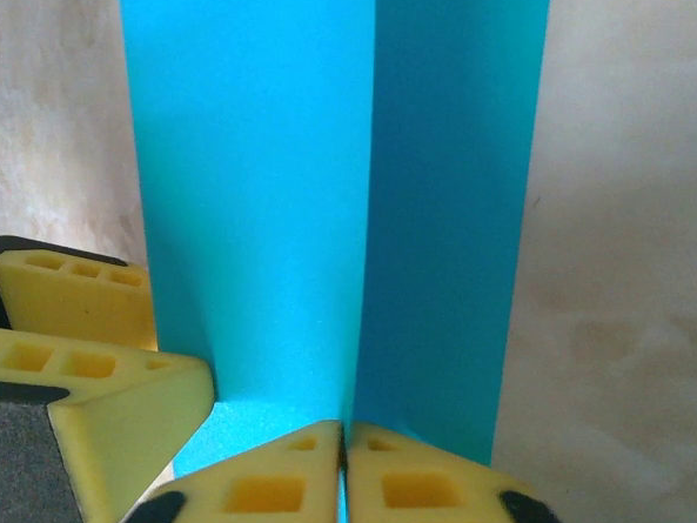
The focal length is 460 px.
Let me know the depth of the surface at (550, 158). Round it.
0.07 metres
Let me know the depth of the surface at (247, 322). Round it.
0.10 metres
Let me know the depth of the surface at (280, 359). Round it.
0.10 metres
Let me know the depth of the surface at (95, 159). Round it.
0.19 metres
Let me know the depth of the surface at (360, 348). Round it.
0.08 metres
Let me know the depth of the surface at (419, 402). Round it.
0.09 metres
